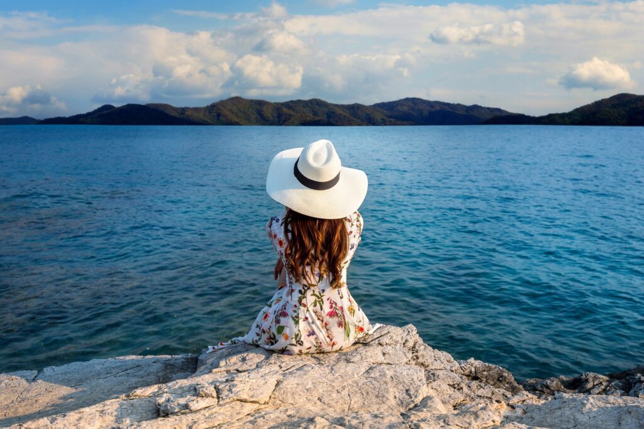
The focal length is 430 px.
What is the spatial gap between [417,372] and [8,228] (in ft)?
67.9

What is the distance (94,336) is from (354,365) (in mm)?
7067

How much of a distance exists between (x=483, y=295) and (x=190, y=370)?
857cm

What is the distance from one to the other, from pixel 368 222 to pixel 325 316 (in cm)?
1532

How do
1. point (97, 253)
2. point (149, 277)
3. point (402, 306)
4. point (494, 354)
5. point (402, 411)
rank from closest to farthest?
point (402, 411) < point (494, 354) < point (402, 306) < point (149, 277) < point (97, 253)

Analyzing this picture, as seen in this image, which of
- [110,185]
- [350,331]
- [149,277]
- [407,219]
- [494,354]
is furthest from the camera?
[110,185]

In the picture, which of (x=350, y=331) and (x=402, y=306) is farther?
(x=402, y=306)

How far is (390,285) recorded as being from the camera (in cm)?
1231

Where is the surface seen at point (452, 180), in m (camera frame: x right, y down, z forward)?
(10.98, -2.83, 36.19)

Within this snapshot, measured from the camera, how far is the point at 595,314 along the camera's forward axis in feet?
35.4

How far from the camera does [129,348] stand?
8992 millimetres

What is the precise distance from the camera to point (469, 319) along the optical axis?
33.9 feet

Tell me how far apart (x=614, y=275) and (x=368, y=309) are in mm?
8447

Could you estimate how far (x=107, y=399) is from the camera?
5.15m

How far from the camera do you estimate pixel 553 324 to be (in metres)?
10.2

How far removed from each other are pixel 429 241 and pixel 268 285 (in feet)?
24.4

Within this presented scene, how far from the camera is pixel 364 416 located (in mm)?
3898

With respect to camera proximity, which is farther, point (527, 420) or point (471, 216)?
point (471, 216)

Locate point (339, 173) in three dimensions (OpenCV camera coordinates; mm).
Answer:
(190, -451, 4715)

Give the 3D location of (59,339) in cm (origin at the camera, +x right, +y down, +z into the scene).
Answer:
(-569, 270, 932)

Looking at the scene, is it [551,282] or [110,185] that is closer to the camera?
[551,282]

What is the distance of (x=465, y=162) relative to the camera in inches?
2034

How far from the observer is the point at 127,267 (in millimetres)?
13977
